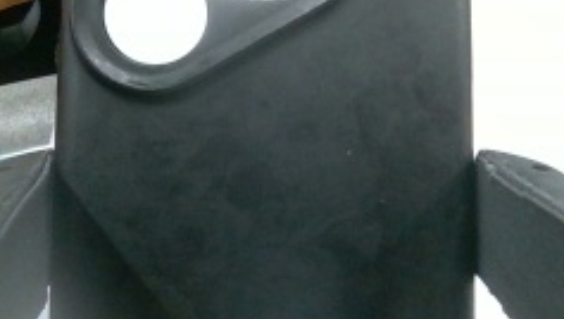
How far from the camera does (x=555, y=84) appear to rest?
0.954 feet

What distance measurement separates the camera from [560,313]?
72mm

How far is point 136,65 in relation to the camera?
0.079 metres

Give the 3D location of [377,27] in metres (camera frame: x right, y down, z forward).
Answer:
(0.015, -0.021, 0.085)

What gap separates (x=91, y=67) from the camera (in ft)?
0.255

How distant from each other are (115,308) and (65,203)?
18 millimetres

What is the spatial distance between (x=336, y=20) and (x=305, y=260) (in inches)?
1.52

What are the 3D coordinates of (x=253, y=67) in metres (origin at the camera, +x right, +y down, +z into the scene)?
(-0.005, -0.015, 0.082)

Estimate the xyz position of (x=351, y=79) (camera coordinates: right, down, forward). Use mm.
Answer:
(11, -13, 84)

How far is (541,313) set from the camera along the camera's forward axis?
0.250 feet

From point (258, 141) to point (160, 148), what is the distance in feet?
0.051

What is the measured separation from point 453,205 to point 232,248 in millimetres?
36

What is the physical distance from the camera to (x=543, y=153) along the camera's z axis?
251 mm

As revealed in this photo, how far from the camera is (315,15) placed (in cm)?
8.4

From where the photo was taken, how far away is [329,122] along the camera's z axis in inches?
3.30

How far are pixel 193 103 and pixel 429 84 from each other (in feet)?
0.125

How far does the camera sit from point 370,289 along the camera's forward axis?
84 mm
